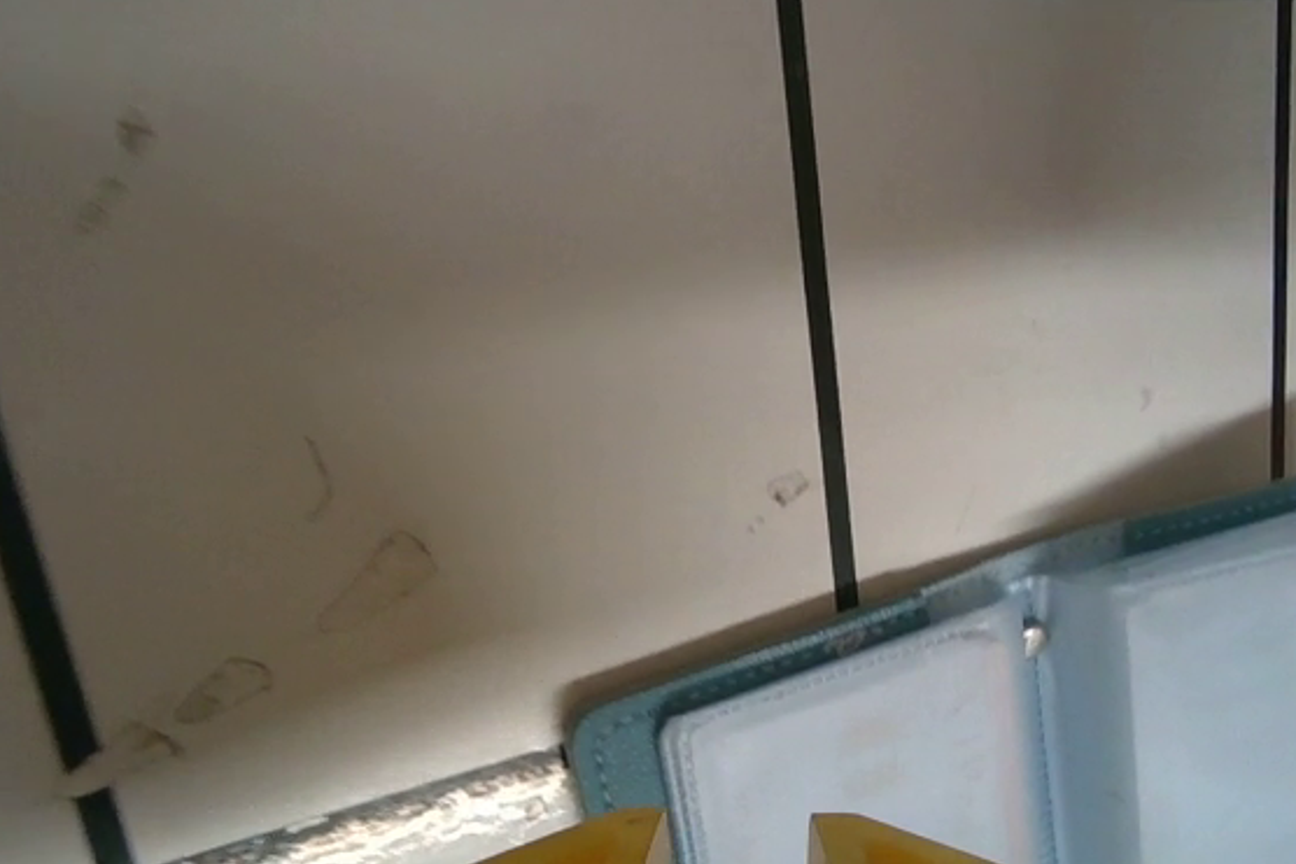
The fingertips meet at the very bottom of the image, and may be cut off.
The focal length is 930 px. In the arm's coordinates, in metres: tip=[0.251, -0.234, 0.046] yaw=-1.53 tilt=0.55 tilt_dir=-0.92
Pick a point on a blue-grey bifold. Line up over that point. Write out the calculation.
Blue-grey bifold: pixel (616, 751)
Going straight down, the gripper lands at: (618, 734)
Gap right in the picture ≈ 0.000 m
Gap up in the picture ≈ -0.002 m
Picture right, in the arm's axes = (cos(yaw), sin(yaw)) = (cos(-1.53), sin(-1.53)) = (0.041, -0.999)
Picture up, in the arm's axes = (-sin(yaw), cos(yaw)) = (0.999, 0.041)
Move = gap right × picture right + gap up × picture up = 0.000 × (0.041, -0.999) + (-0.002) × (0.999, 0.041) = (-0.002, 0.000) m
New position = tip + move = (0.251, -0.234) + (-0.002, 0.000) = (0.249, -0.234) m
Length of the move = √((-0.002)² + 0.000²) = 0.002 m
Lined up before the move (within 0.02 m)? 0.002 < 0.02, so yes
